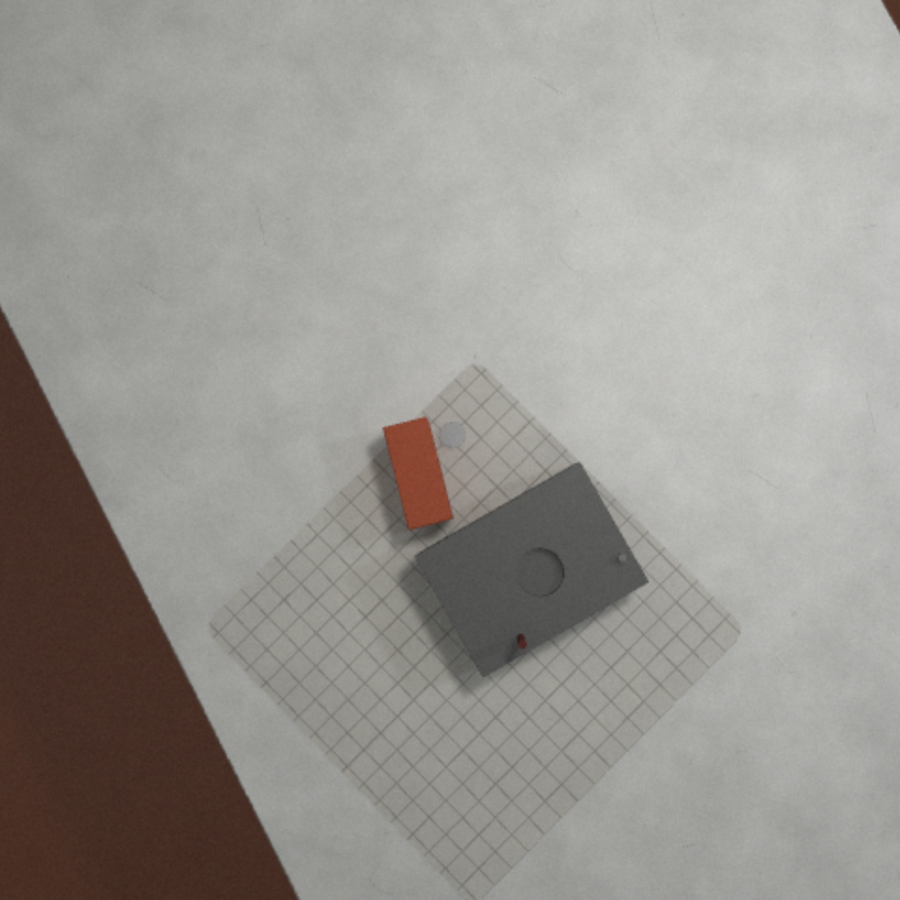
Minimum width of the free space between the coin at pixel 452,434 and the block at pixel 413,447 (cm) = 0.6
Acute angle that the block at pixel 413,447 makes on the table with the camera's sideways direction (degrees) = 76
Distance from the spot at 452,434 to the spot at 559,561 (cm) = 14.2
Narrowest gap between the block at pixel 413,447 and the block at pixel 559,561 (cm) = 1.1
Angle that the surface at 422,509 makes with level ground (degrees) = 0
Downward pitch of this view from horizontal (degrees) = 86
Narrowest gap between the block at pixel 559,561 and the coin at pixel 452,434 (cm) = 6.1
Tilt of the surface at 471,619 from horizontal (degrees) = 0
